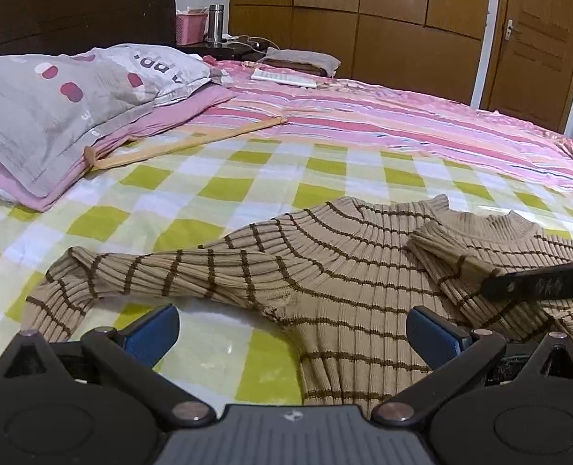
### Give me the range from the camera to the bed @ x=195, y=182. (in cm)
42.5

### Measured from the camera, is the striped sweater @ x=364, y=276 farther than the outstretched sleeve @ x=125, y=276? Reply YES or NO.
YES

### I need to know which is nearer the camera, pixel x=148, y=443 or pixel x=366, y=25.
pixel x=148, y=443

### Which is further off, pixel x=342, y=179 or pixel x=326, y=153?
pixel x=326, y=153

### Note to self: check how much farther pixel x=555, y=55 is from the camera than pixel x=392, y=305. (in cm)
175.9

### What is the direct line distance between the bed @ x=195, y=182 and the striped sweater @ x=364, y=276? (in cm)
24.7

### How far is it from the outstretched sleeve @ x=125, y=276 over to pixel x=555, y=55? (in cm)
335.3

